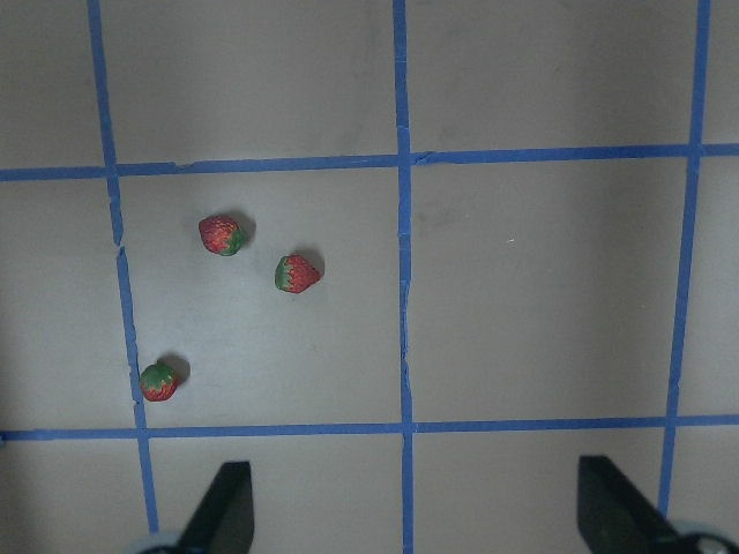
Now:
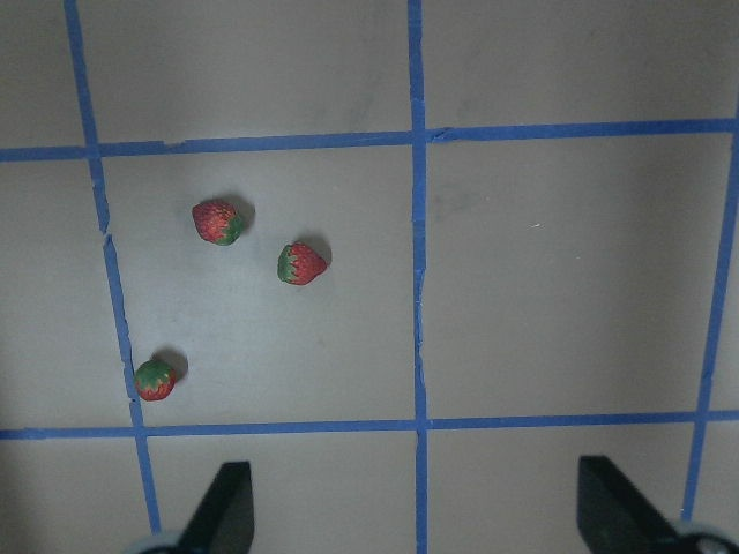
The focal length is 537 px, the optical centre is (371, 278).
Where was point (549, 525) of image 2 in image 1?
[530, 528]
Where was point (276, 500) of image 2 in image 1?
[270, 501]
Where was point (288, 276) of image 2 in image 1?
[284, 284]
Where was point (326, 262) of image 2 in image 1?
[319, 273]
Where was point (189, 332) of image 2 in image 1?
[192, 338]
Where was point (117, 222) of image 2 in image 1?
[130, 235]
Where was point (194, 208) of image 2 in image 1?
[201, 222]
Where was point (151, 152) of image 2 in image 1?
[163, 172]
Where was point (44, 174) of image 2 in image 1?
[65, 191]
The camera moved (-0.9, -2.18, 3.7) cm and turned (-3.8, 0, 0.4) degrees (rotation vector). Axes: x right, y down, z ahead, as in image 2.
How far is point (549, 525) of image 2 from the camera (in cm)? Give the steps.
Same point in image 1: (530, 528)
Lens distortion: small
With the camera's turn undone = (530, 528) rotated by (3.8, 0, -0.4) degrees = (527, 485)
Shift in y = 485 - 525 = -40 px
Pixels from centre = 485 - 278 = 207 px
Depth = (focal length * move down - pixels from centre * move ahead) / shift = (537 * (-2.18) - 207 * 3.7) / (-40) = (-1170.66 - 765.9) / (-40) = -1936.56 / (-40) = 48.4 cm
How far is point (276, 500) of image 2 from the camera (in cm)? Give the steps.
Same point in image 1: (270, 501)
Lens distortion: small
With the camera's turn undone = (270, 501) rotated by (3.8, 0, -0.4) degrees = (274, 461)
Shift in y = 461 - 500 = -39 px
Pixels from centre = 461 - 278 = 183 px
Depth = (focal length * move down - pixels from centre * move ahead) / shift = (537 * (-2.18) - 183 * 3.7) / (-39) = (-1170.66 - 677.1) / (-39) = -1847.76 / (-39) = 47.4 cm
